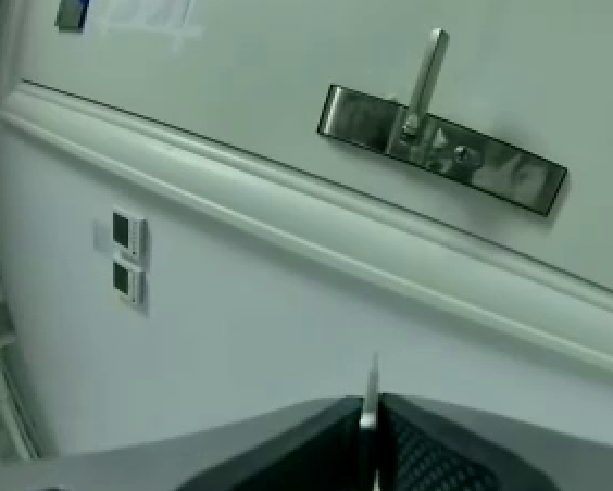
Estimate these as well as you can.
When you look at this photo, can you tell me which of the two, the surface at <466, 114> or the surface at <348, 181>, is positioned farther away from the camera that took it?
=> surface at <348, 181>
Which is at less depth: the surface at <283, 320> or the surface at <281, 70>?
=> surface at <281, 70>
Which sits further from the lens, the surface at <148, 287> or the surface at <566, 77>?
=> surface at <148, 287>
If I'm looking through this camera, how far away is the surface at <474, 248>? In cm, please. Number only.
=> 40.2
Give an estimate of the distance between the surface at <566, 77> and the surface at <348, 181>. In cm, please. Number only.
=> 31.8
